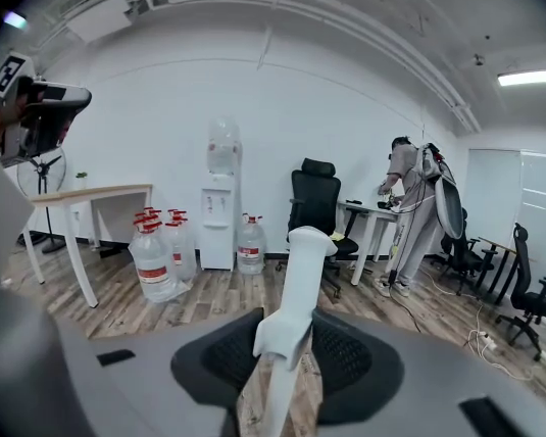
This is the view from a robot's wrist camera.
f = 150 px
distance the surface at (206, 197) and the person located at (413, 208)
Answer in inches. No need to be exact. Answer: About 66 inches, straight-line.
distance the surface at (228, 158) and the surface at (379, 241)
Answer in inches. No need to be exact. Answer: About 80 inches, straight-line.
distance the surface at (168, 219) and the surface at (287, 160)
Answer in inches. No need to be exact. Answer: About 47 inches, straight-line.
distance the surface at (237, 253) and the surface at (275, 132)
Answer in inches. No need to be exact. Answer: About 48 inches, straight-line.
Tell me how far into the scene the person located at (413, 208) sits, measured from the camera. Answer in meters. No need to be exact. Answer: About 0.94 meters.
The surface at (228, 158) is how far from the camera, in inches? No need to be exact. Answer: It's 49 inches away.
